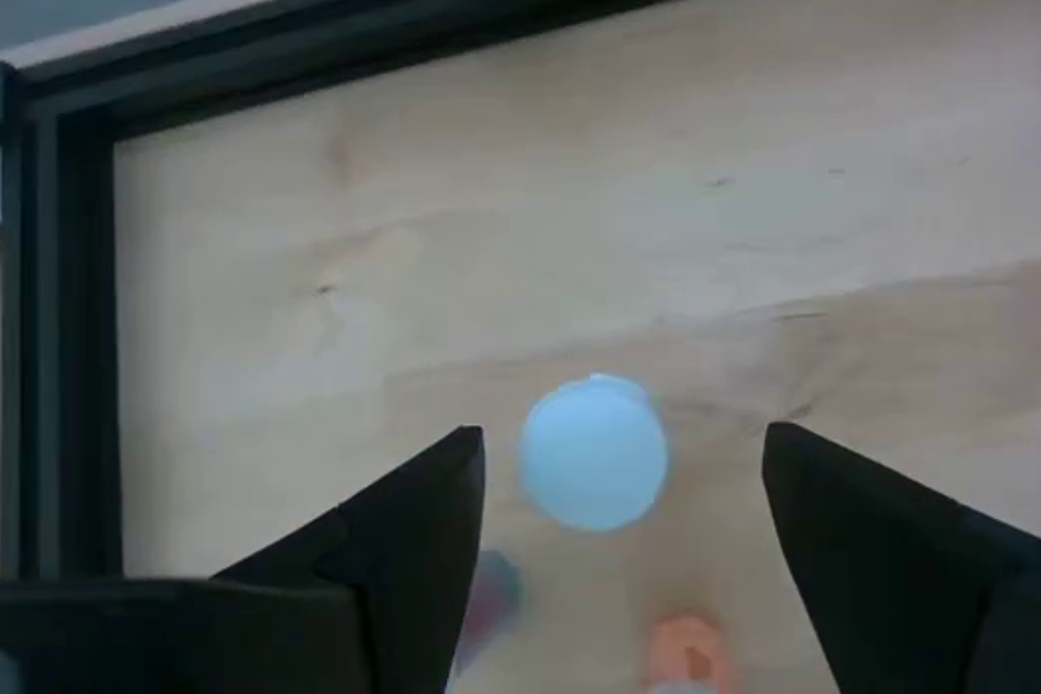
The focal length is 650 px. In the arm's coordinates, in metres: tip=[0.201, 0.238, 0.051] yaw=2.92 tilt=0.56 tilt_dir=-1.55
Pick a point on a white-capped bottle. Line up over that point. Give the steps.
White-capped bottle: at (596, 452)
Spot straight below the gripper: (624, 454)
Gap right in the image ≈ -0.004 m
Gap up in the image ≈ 0.001 m
Image right, in the arm's axes = (cos(yaw), sin(yaw)) = (cos(2.92), sin(2.92)) = (-0.976, 0.220)
Image up, in the arm's axes = (-sin(yaw), cos(yaw)) = (-0.220, -0.976)
Move = gap right × image right + gap up × image up = -0.004 × (-0.976, 0.220) + 0.001 × (-0.220, -0.976) = (0.004, -0.002) m
Goal = tip + move = (0.201, 0.238) + (0.004, -0.002) = (0.205, 0.236) m
Length of the move = √(0.004² + (-0.002)²) = 0.004 m
Lined up before moving (within 0.02 m)? 0.004 < 0.02, so yes
